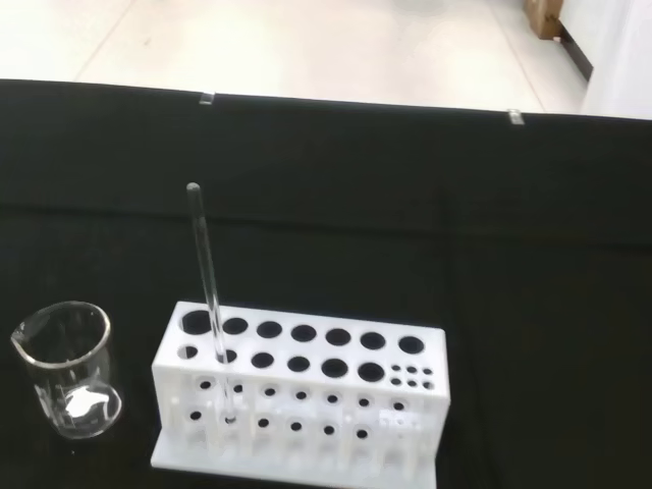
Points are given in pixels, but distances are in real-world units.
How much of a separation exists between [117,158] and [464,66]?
2222 millimetres

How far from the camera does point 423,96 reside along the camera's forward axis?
99.66 inches

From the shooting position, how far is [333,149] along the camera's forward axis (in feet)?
2.994

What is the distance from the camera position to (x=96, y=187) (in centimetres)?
80.2

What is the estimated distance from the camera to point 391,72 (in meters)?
2.679

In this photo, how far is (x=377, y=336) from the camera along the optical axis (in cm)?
52.3

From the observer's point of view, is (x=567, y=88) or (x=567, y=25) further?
(x=567, y=25)

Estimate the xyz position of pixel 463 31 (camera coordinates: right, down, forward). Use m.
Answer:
(0.664, -1.060, 3.096)

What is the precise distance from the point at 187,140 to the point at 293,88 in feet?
5.453

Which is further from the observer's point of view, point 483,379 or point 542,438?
point 483,379

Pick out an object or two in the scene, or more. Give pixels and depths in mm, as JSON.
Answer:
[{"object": "rack", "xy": [307, 398], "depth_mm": 558}, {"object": "rod", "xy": [209, 295], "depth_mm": 442}]

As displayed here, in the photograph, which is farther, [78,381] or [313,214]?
[313,214]

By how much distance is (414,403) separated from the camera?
0.476 meters

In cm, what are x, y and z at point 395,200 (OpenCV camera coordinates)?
(8.9, -6.0, 82.1)

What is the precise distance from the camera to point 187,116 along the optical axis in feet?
3.146

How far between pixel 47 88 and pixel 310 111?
0.421 m

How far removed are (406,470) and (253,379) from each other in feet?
0.482

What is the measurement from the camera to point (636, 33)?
1.375m
